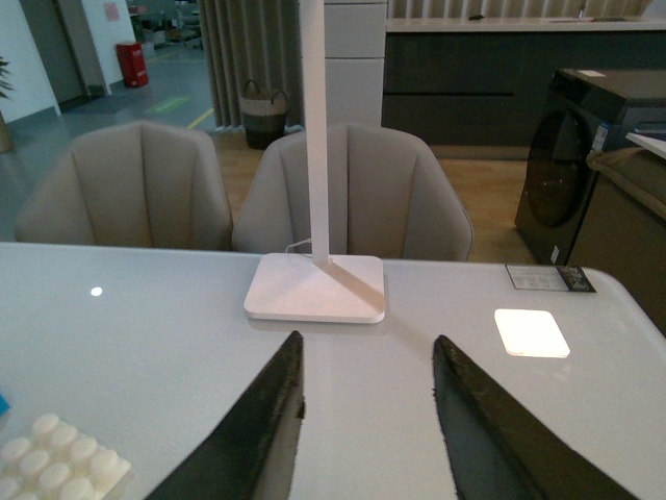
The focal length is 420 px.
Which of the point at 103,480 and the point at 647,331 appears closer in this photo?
the point at 103,480

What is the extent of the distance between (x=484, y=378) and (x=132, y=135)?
1.082 meters

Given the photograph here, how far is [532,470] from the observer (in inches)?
2.40

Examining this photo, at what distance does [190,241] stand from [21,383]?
0.513 metres

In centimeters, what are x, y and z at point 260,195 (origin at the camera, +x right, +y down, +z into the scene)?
(-15.6, -12.8, 89.0)

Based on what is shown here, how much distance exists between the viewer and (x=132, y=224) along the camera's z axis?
3.347 feet

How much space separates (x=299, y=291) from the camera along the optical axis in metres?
0.681

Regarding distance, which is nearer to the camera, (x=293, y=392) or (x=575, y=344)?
(x=293, y=392)

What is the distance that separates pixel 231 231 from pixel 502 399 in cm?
89.2

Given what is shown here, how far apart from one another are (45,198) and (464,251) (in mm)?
936

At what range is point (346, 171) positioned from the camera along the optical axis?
95.6cm

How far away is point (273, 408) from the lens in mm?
72

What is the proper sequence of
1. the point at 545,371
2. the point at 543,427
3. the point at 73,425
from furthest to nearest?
the point at 545,371 > the point at 73,425 > the point at 543,427

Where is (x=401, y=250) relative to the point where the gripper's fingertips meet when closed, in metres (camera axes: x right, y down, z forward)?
(0.151, -0.033, 0.869)

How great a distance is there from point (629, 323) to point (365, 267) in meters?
0.423

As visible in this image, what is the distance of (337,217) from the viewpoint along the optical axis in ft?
3.220

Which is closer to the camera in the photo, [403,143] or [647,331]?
[647,331]

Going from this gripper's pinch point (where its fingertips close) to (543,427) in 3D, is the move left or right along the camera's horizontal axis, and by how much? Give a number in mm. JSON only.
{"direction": "right", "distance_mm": 28}

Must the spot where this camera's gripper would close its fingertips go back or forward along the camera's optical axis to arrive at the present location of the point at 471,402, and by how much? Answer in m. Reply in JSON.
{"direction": "back", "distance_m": 0.025}

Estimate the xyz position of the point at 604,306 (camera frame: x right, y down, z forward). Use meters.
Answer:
(0.442, 0.084, 0.671)

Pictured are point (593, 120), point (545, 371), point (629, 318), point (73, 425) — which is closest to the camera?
point (73, 425)

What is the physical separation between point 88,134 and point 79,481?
0.829 meters

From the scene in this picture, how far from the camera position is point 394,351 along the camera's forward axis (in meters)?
0.596

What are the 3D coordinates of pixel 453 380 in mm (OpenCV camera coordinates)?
(24, 25, 83)

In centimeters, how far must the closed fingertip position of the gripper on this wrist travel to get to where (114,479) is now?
43.9

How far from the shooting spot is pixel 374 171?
36.77 inches

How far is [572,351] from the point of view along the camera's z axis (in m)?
0.591
